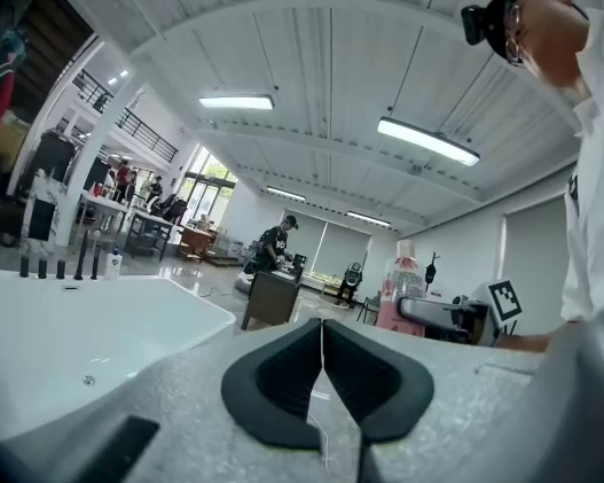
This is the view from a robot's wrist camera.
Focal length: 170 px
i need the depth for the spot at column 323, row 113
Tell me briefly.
Somewhere near 1.95m.
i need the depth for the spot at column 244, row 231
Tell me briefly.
Somewhere near 5.43m.
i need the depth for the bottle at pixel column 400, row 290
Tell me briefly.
Somewhere near 0.21m.
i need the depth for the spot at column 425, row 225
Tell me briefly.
Somewhere near 3.75m.
